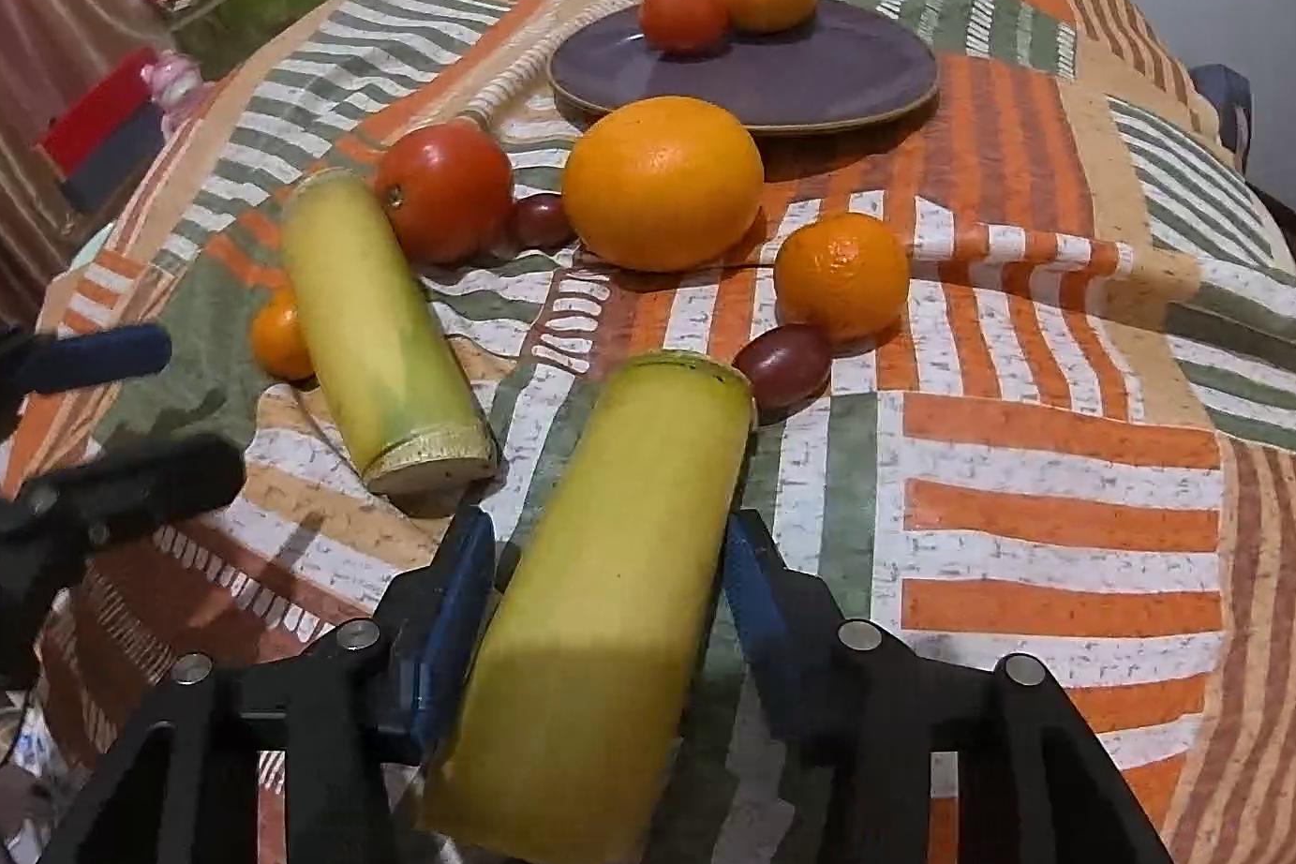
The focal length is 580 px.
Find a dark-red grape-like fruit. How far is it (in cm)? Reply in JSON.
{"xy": [782, 362], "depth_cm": 13.5}
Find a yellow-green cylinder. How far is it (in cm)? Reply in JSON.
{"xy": [611, 606], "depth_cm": 8.5}
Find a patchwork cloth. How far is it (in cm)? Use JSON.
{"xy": [1070, 477], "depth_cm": 10.9}
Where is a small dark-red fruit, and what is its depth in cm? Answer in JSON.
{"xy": [541, 217], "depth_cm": 19.5}
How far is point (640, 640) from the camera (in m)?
0.082
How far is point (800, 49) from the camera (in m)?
0.255
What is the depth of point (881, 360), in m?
0.140
